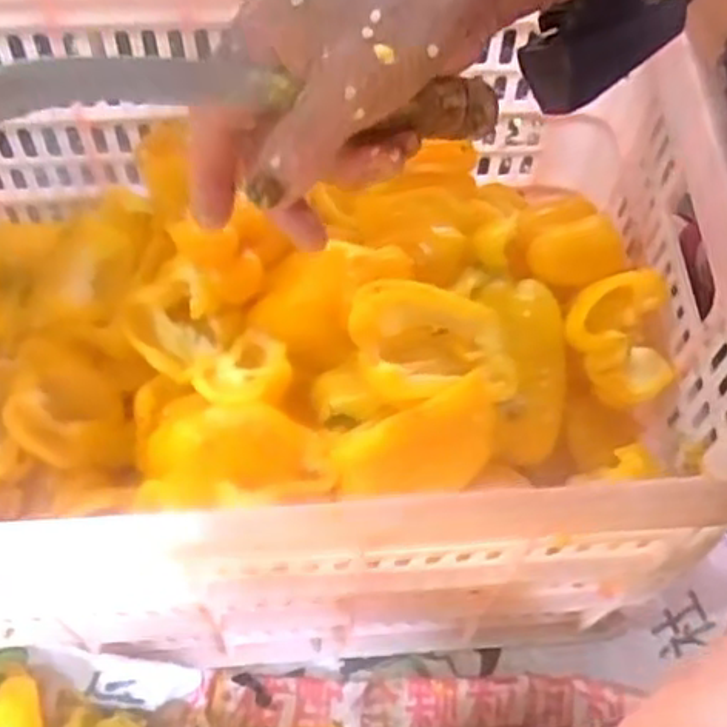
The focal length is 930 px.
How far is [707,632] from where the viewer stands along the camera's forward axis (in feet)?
2.058

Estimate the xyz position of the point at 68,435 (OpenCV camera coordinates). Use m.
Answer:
(-0.198, 0.050, 0.626)

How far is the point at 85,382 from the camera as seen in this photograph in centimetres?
63.8

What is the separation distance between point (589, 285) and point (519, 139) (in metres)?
0.157

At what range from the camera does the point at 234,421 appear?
49.5 centimetres

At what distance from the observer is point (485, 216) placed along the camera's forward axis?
2.043ft

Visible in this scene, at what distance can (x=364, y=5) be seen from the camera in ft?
1.070

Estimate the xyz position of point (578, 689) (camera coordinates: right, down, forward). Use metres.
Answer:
(0.148, 0.226, 0.619)

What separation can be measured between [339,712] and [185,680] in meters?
0.108

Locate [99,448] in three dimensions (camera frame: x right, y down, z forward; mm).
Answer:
(-181, 61, 637)

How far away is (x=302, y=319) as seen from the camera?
0.563m

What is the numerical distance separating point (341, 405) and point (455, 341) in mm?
77

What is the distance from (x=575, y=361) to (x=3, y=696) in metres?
0.412

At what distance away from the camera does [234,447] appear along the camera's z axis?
19.10 inches

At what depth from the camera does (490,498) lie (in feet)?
1.309

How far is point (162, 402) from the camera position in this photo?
0.578m
